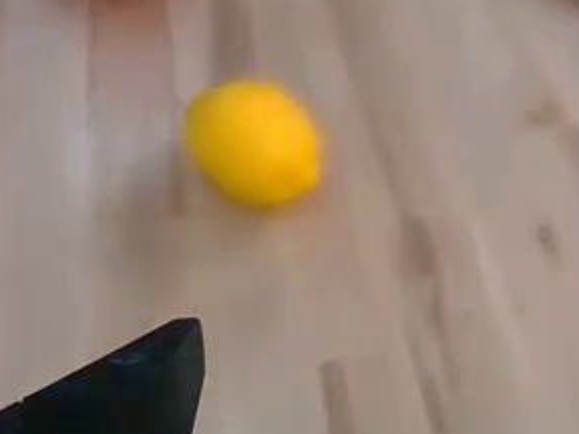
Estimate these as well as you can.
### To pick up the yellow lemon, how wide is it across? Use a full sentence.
Side to side, the width of the yellow lemon is about 5.9 centimetres.

